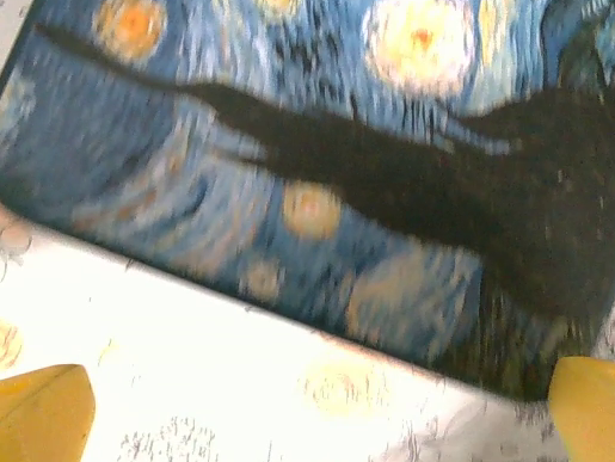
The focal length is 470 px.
In this image, the depth of the painted box at (323, 140) is roughly 0.088m.
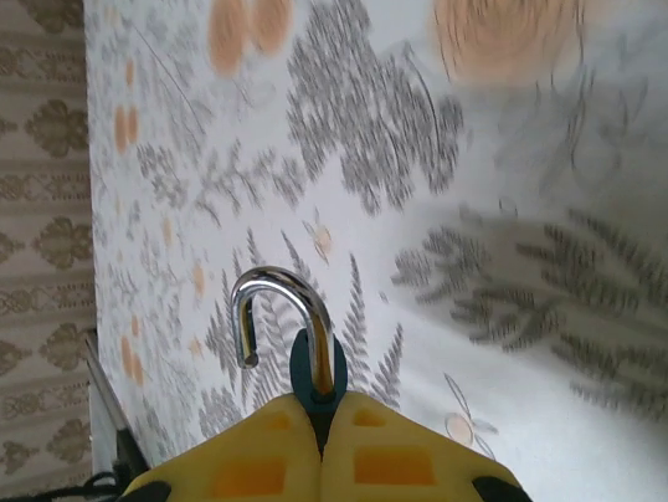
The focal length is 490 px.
In this image, the depth of the spot at pixel (76, 104) is roughly 0.566m.
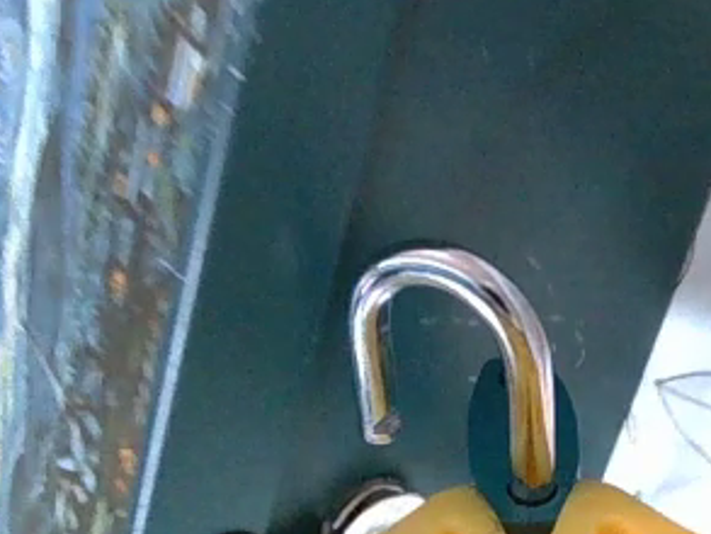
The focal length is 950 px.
In this image, the depth of the spot at pixel (236, 404) is roughly 0.096m.
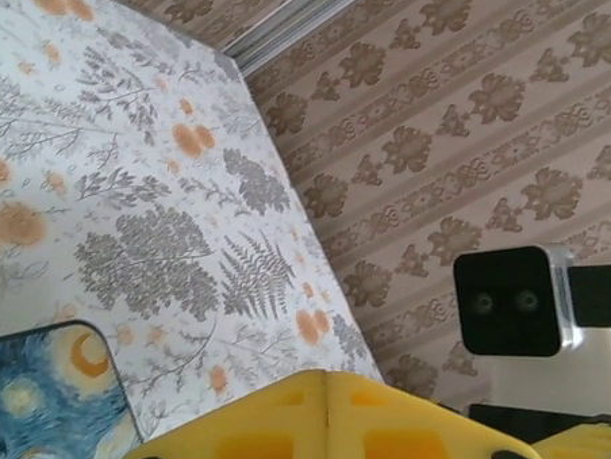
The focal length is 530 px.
In this image, the depth of the floral-print counter at (83, 146) is roughly 0.413m.
